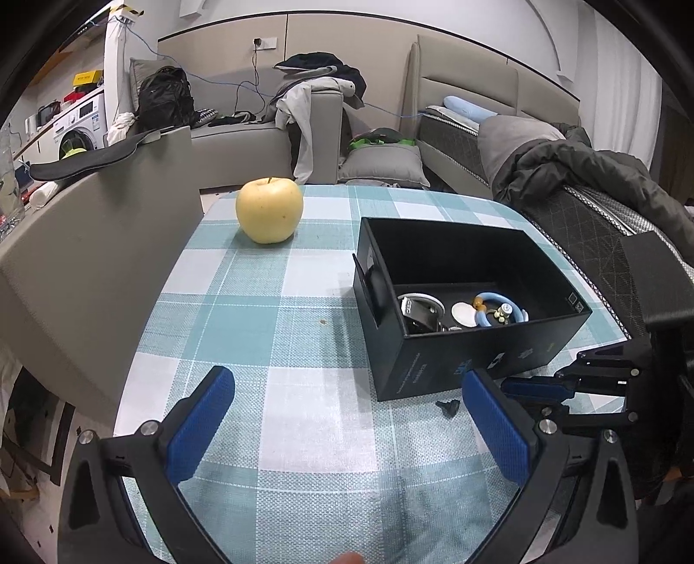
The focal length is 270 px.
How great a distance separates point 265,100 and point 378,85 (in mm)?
774

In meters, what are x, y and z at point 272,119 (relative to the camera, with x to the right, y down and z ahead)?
(-0.360, -0.859, 1.058)

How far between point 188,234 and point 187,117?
127.3 cm

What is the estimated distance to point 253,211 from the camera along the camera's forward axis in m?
0.25

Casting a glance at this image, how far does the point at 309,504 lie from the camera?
0.382 feet

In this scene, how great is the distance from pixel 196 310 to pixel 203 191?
134.0 centimetres

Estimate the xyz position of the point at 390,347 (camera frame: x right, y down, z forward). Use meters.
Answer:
(0.023, 0.027, 0.140)

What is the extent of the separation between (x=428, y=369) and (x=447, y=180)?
4.354 feet

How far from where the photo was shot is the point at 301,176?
1.15m

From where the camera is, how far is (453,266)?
24.6 centimetres

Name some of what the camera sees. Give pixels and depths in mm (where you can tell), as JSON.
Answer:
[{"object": "yellow apple", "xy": [269, 209], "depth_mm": 248}, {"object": "silver watch", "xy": [418, 306], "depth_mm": 184}, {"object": "black open box", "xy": [456, 355], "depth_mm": 140}, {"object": "dark coat", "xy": [585, 173]}, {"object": "blue bangle", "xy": [498, 303]}, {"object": "table", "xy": [260, 303], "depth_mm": 226}]

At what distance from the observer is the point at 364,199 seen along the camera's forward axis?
0.40m

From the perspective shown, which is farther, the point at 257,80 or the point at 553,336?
the point at 257,80

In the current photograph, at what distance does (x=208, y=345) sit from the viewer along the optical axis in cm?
18.9

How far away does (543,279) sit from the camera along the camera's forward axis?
201 millimetres

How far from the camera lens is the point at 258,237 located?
27.0cm

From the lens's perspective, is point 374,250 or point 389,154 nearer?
point 374,250

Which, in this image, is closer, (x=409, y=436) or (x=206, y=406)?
(x=206, y=406)
